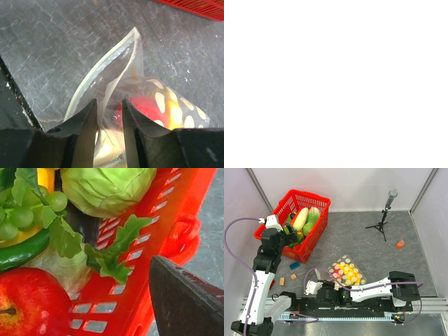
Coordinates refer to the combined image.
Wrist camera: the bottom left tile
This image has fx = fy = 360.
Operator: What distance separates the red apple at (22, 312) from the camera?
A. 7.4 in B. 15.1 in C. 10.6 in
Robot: C
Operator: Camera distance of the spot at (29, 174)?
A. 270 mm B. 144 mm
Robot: A
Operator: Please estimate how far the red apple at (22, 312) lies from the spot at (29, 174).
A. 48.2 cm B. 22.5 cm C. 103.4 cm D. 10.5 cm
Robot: D
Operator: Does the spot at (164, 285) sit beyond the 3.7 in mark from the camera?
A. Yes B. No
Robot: A
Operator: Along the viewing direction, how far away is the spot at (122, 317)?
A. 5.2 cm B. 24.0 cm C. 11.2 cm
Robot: B
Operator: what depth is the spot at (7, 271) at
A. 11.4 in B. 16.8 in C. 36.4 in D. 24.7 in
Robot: A
